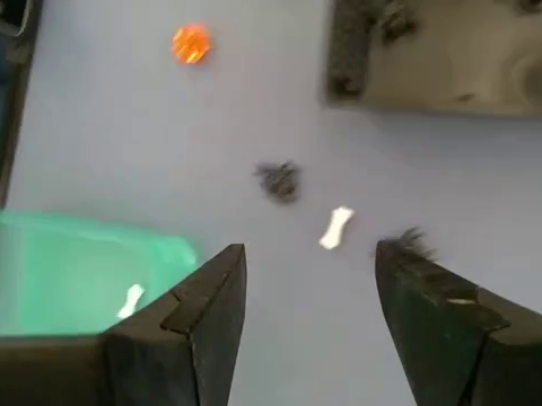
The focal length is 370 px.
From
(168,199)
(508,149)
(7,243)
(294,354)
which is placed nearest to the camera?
(508,149)

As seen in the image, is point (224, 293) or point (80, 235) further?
point (80, 235)

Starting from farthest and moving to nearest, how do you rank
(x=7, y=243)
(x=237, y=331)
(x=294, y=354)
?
(x=7, y=243) → (x=294, y=354) → (x=237, y=331)

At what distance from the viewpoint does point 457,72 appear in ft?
0.678

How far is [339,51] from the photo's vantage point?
0.592ft

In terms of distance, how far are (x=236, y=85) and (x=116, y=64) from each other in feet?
0.341

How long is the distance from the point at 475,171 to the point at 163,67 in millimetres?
220

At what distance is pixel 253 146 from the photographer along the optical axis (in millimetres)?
247

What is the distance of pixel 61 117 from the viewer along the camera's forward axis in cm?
30.1

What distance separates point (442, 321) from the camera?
0.070 m

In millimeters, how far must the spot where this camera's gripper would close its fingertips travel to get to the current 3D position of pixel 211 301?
45

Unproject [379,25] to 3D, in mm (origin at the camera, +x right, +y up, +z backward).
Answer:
(65, 106, -218)

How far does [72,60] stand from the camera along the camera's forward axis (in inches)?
11.72

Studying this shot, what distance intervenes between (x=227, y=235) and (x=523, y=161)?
0.180 meters

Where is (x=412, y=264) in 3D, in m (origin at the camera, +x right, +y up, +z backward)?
(0.034, -0.015, -0.087)

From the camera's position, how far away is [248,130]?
24.8 cm

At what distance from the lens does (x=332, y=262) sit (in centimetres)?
22.8

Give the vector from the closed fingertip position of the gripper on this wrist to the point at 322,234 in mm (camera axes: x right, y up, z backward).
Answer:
(21, -1, -122)

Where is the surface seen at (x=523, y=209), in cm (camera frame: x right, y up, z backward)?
(13.7, -0.3, -19.7)

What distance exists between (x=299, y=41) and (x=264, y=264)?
0.147m

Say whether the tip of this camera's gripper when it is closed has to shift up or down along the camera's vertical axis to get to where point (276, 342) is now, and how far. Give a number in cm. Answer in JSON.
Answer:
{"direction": "down", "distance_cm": 7.2}

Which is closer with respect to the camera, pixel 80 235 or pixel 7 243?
pixel 80 235

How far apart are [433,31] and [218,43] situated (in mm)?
138

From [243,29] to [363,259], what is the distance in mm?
172

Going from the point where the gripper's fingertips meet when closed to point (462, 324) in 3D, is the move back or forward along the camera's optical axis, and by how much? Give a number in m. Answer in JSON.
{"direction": "back", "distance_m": 0.045}

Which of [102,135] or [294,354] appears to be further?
[102,135]

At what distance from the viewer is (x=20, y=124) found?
0.315 meters
